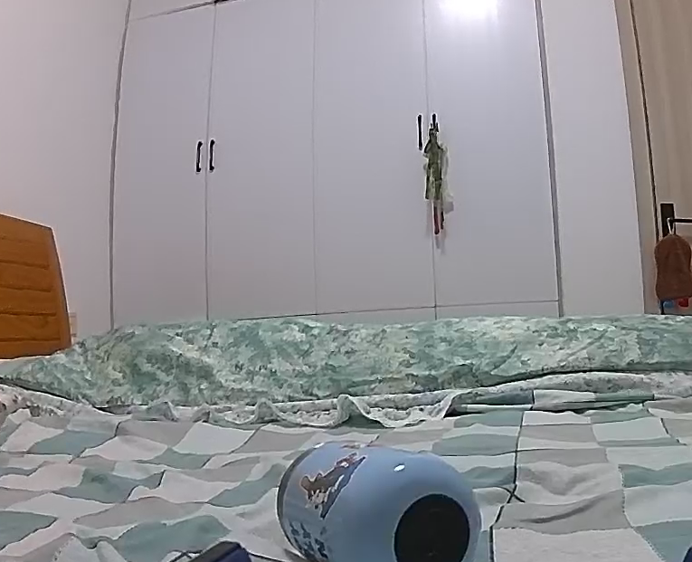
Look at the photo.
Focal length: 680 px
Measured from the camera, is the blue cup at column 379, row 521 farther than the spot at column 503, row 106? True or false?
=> False
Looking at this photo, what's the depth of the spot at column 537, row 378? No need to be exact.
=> ~1.1 m
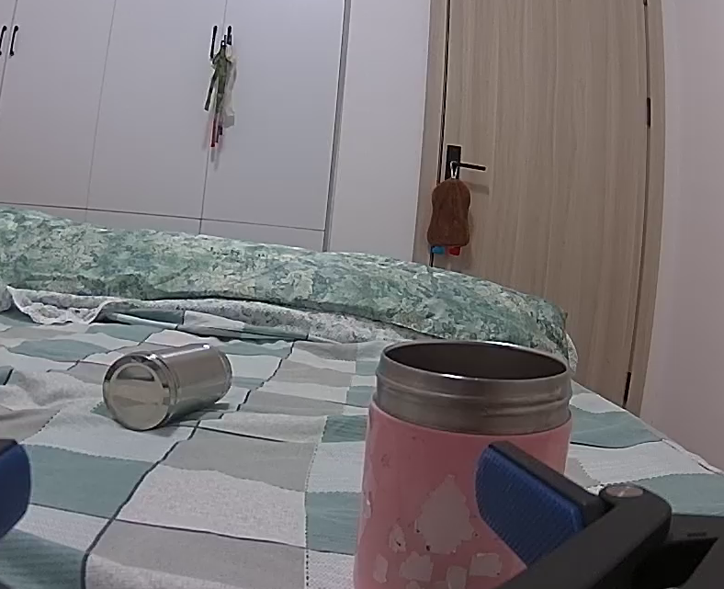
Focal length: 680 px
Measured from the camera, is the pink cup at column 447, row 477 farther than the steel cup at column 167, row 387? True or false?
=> False
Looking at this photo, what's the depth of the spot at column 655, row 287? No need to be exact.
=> ~2.4 m
